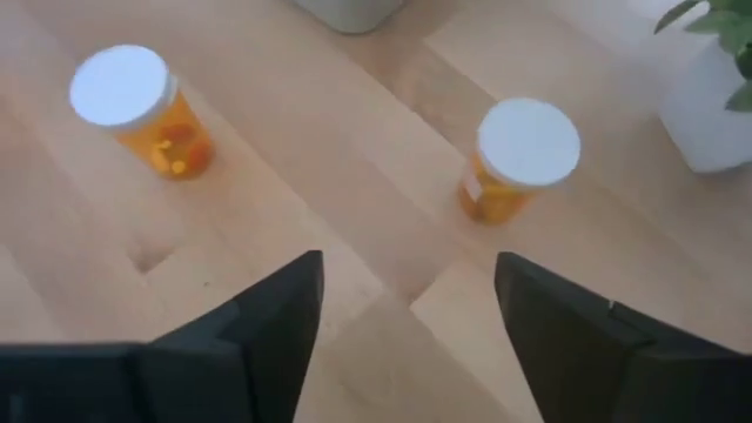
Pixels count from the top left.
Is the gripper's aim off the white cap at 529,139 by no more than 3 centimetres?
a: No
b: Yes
a
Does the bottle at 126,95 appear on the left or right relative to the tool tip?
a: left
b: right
a
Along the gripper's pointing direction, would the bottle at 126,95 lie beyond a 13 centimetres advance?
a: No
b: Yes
a
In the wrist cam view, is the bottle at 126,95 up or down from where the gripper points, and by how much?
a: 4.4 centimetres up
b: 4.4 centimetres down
a
